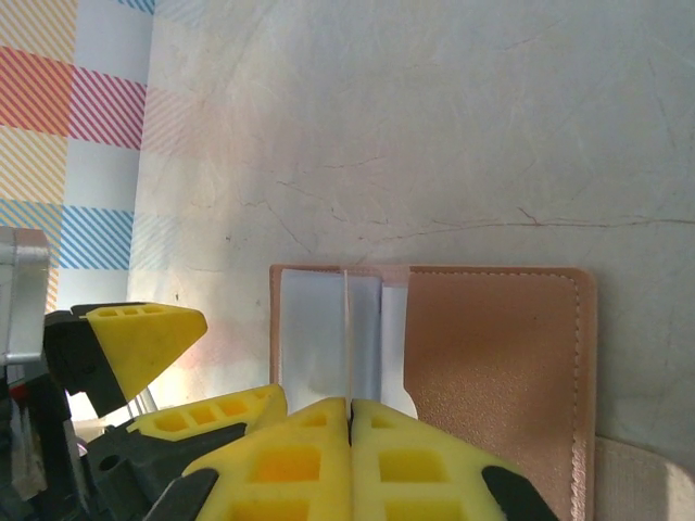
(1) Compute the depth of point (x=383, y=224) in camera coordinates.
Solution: 167 millimetres
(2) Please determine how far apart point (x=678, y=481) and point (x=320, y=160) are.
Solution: 170 millimetres
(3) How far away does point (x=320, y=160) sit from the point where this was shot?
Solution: 204 millimetres
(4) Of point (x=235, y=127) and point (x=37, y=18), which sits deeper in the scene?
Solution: point (x=37, y=18)
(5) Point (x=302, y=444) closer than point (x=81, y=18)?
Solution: yes
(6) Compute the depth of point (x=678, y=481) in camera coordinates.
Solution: 90 millimetres
